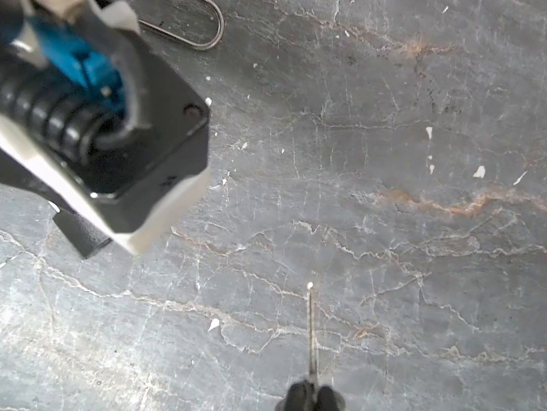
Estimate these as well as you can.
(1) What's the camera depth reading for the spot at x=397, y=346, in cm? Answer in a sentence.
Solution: The estimated depth of the spot at x=397, y=346 from the camera is 25.8 cm.
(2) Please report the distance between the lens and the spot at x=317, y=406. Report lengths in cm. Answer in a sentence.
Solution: The spot at x=317, y=406 is at a depth of 8.5 cm.
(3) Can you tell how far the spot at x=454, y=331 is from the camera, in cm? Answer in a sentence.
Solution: Looking through the camera, the spot at x=454, y=331 is about 26.3 cm away.
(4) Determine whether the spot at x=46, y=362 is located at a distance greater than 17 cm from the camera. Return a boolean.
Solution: true
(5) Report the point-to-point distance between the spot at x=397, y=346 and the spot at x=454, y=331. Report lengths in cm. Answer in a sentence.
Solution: The distance separating the spot at x=397, y=346 and the spot at x=454, y=331 is roughly 4.3 cm.
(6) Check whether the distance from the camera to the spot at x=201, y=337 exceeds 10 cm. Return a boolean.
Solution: true
